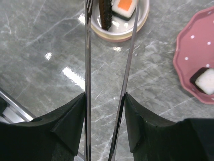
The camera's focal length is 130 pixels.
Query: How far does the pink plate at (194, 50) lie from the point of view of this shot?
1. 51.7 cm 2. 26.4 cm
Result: 2. 26.4 cm
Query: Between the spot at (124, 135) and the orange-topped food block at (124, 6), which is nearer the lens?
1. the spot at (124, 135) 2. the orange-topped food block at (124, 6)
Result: 2. the orange-topped food block at (124, 6)
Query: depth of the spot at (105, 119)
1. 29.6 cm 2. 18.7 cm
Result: 1. 29.6 cm
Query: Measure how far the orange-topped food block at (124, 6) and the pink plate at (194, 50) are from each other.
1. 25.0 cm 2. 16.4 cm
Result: 2. 16.4 cm
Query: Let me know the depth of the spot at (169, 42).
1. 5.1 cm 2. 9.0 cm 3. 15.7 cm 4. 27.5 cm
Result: 4. 27.5 cm
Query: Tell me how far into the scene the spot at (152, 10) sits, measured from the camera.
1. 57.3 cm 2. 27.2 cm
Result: 2. 27.2 cm
